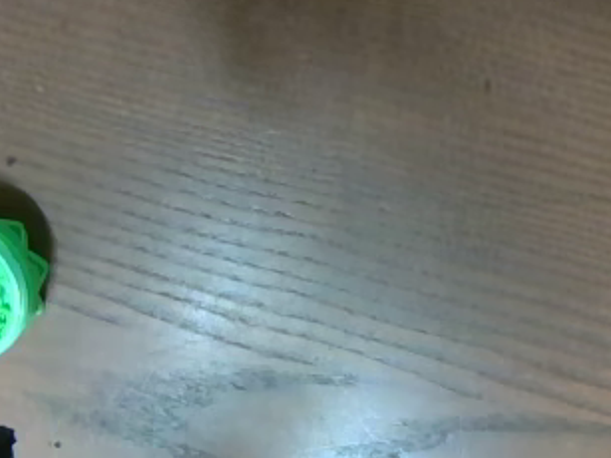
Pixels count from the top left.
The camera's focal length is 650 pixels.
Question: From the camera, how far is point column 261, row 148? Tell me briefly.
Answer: Close to 22.2 cm.

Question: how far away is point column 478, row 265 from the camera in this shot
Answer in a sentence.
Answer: I'd estimate 23.1 cm.

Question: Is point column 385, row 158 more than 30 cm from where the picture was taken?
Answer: Nope.

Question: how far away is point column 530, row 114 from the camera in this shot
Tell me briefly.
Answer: 21.7 cm from the camera.

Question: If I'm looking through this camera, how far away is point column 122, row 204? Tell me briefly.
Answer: Depth: 22.8 cm.

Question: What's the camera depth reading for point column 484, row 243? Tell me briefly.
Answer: About 22.9 cm from the camera.

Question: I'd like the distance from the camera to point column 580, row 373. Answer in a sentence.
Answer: Its depth is about 24.0 cm.

